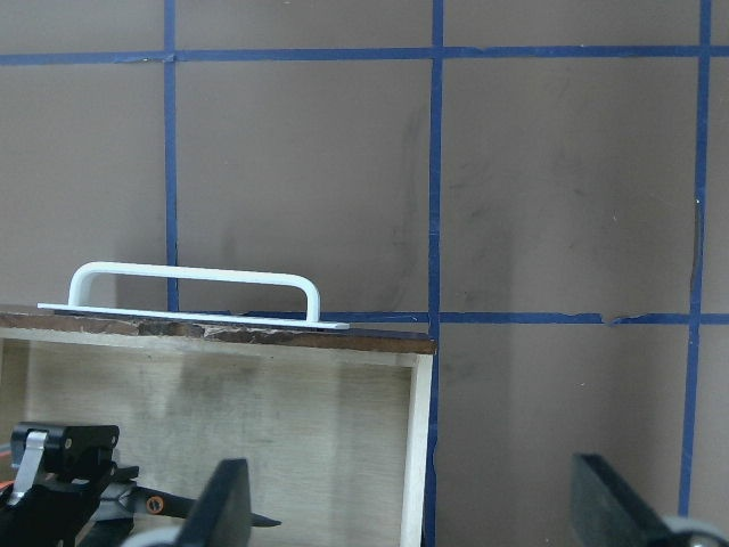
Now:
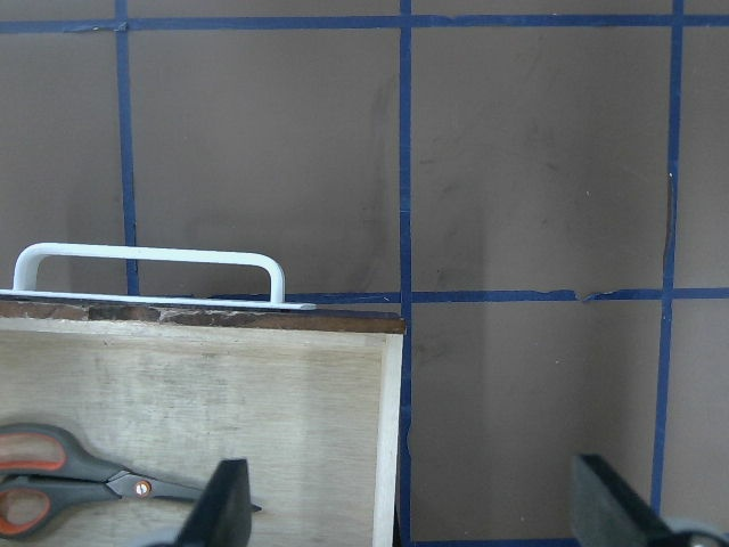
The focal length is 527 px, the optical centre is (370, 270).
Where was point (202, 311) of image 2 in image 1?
[243, 329]
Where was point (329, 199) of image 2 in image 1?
[361, 222]
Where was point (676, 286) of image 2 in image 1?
[703, 311]
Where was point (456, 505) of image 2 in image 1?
[480, 524]
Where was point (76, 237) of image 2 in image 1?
[122, 255]
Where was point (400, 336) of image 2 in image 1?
[430, 357]
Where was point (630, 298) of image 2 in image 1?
[657, 322]
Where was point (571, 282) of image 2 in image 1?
[597, 305]
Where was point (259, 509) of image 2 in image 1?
[287, 520]
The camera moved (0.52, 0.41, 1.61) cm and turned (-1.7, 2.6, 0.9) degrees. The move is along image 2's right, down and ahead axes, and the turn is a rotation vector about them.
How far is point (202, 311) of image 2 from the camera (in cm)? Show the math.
Match in image 1: (243, 329)
Lens distortion: small
Corrected for the turn = (243, 329) rotated by (1.7, -2.6, -0.9) degrees = (219, 316)
Disparity in x = 219 - 202 = 17 px
Pixels from centre = 219 - 370 = -151 px
Depth = (focal length * move right - pixels from centre * move ahead) / disparity = (527 * 0.52 - (-151) * 1.61) / 17 = (274.04 - (-243.11)) / 17 = 517.15 / 17 = 30.4 cm
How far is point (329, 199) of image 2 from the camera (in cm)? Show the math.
Match in image 1: (361, 222)
Lens distortion: small
Corrected for the turn = (361, 222) rotated by (1.7, -2.6, -0.9) degrees = (336, 206)
Disparity in x = 336 - 329 = 7 px, too small to triangulate
Depth ≈ 46.9 cm
